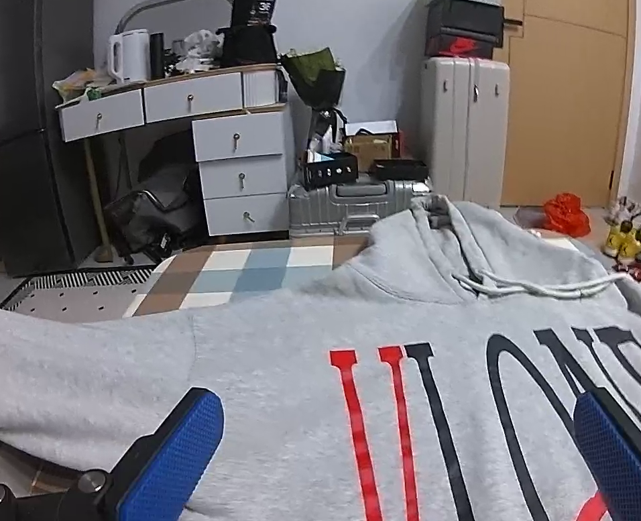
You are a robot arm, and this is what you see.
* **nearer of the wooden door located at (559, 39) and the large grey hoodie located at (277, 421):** large grey hoodie
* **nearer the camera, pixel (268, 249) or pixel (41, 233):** pixel (268, 249)
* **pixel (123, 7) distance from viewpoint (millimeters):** 1505
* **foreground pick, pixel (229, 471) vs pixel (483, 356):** pixel (229, 471)
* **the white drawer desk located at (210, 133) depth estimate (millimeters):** 1360
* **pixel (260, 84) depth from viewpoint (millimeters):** 1331
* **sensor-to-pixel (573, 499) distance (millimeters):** 195
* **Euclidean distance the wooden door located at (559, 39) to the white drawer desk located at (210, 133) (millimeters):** 1594
